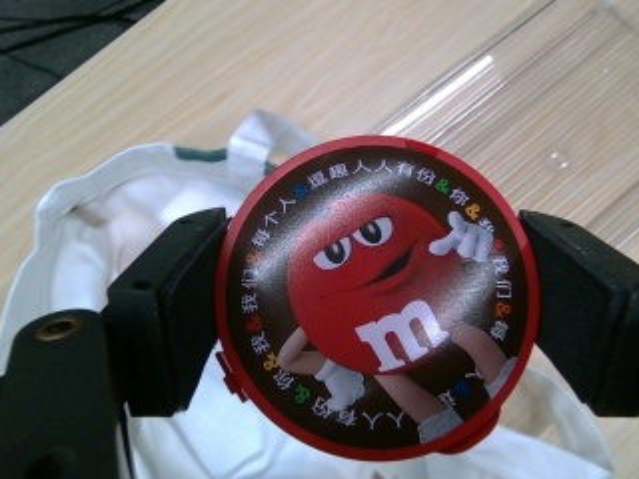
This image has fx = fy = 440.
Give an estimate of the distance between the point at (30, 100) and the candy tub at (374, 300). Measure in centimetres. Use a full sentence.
Measured in 3D, the distance from the point at (30, 100) to the candy tub at (374, 300) is 134.6 cm.
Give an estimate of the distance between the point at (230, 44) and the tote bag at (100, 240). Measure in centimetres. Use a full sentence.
Measured in 3D, the distance from the point at (230, 44) to the tote bag at (100, 240) is 19.6 cm.
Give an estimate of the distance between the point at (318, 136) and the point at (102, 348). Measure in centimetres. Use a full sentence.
Measured in 3D, the distance from the point at (318, 136) to the point at (102, 348) is 29.8 cm.
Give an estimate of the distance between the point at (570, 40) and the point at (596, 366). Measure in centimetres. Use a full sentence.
Measured in 3D, the distance from the point at (570, 40) to the point at (596, 366) is 35.6 cm.
